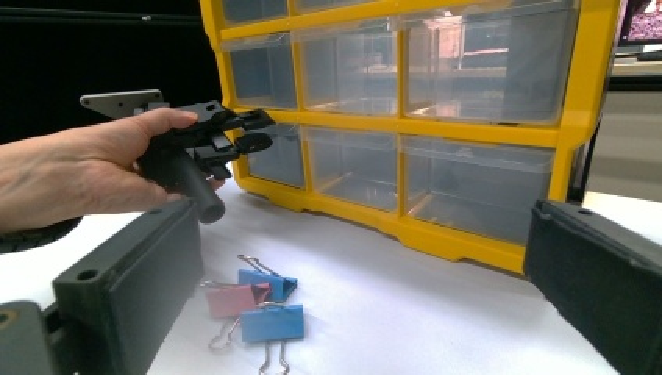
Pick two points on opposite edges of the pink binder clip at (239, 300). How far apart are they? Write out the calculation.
Real size ≈ 4.1 cm
Edge pixels: (208, 300), (263, 300)
Apparent size = 263 - 208 = 55 px
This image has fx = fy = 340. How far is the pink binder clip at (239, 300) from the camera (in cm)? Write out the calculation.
Depth = focal length × real size / apparent size = 340 × 4.1 / 55 = 25.3 cm
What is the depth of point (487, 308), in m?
0.24
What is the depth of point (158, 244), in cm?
7.1
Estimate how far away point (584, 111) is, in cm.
20.1
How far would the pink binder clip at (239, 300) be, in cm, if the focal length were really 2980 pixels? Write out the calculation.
Depth = focal length × real size / apparent size = 2980 × 4.1 / 55 = 222.1 cm
